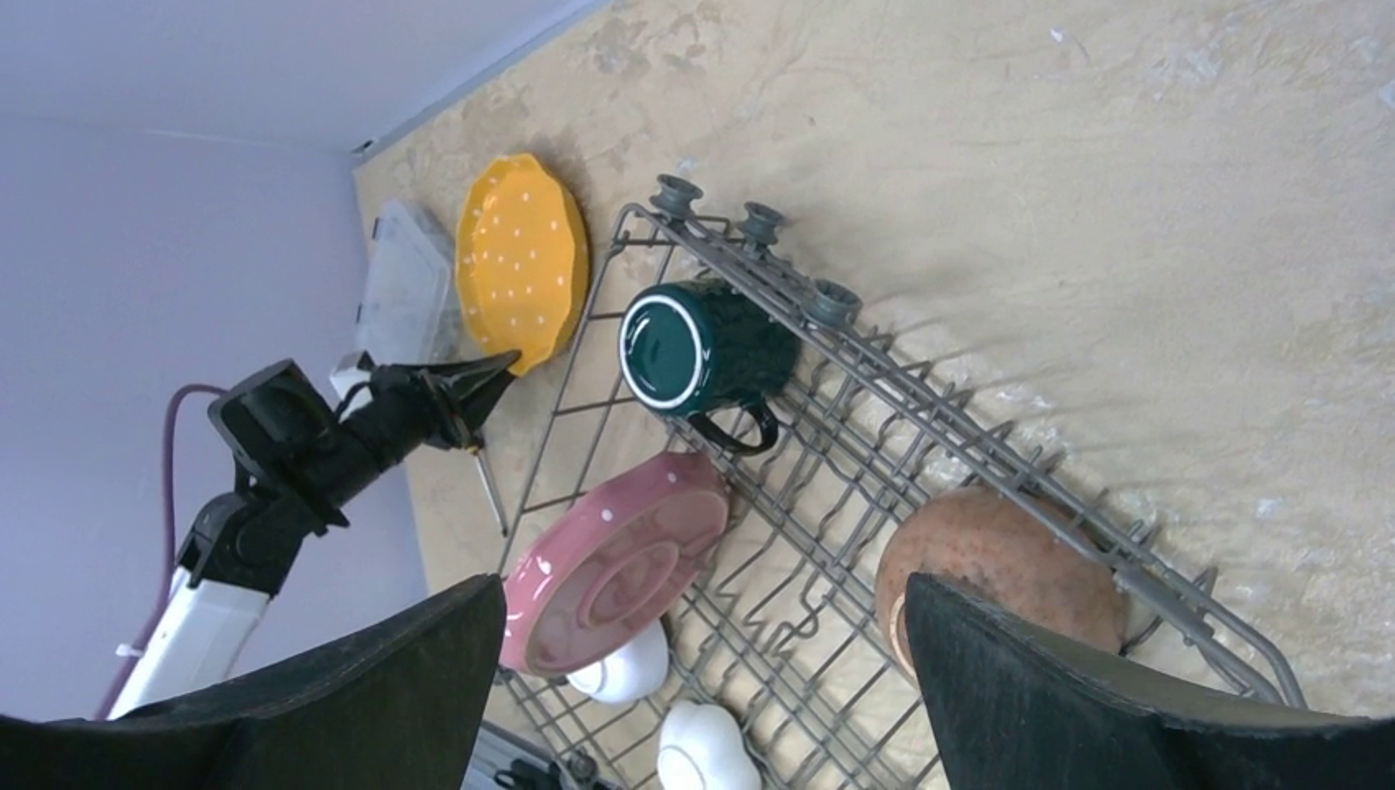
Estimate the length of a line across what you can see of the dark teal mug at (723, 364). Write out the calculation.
Real size ≈ 11.2 cm
Edge pixels: (625, 313), (777, 393)
Size in pixels = √((777 - 625)² + (393 - 313)²) = 172 px
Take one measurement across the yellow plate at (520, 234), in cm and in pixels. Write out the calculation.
Real size ≈ 19.5 cm
Edge pixels: (522, 155), (522, 374)
Size in pixels = 374 - 155 = 219 px
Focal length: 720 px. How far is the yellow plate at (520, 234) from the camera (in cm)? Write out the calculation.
Depth = focal length · real size / size in pixels = 720 · 19.5 / 219 = 64.1 cm
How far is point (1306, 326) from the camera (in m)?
0.307
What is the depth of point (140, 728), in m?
0.052
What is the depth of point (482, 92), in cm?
68.4
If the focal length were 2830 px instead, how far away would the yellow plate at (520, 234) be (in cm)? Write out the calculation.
Depth = focal length · real size / size in pixels = 2830 · 19.5 / 219 = 252.0 cm
